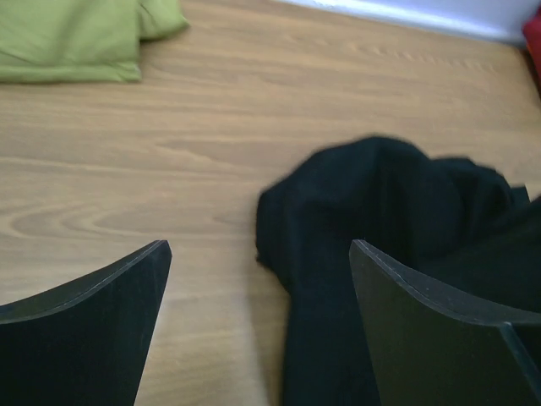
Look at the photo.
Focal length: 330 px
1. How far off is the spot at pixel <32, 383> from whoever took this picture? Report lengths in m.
0.067 meters
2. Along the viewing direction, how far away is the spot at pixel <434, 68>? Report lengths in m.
0.464 meters
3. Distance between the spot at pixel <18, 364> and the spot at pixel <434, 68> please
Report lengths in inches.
21.1 inches
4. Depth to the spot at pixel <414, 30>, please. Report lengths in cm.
48.9 centimeters
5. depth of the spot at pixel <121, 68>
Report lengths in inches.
12.2 inches
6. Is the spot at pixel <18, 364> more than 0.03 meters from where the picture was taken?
yep
